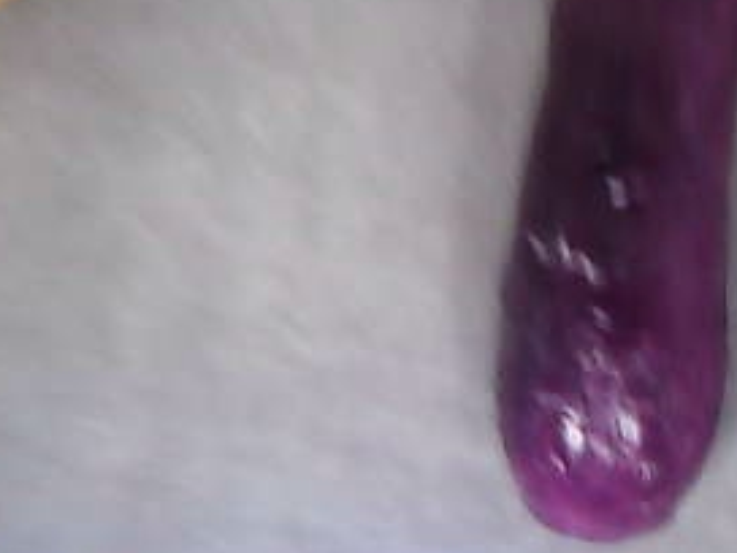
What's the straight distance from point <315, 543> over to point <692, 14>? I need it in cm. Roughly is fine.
approximately 13 centimetres

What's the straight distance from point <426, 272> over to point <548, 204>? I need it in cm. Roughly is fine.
approximately 5 centimetres

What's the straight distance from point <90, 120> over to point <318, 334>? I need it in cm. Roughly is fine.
approximately 7 centimetres

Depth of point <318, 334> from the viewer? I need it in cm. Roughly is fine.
approximately 26 centimetres

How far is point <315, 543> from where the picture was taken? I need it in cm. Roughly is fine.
approximately 26 centimetres

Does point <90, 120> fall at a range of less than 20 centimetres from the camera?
no

